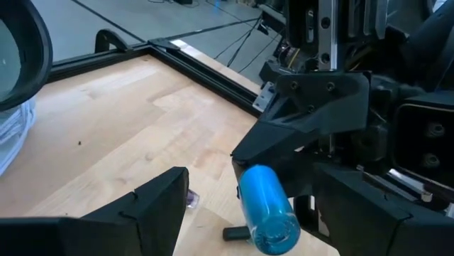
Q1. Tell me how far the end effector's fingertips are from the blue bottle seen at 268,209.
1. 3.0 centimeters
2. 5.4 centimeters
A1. 1. 3.0 centimeters

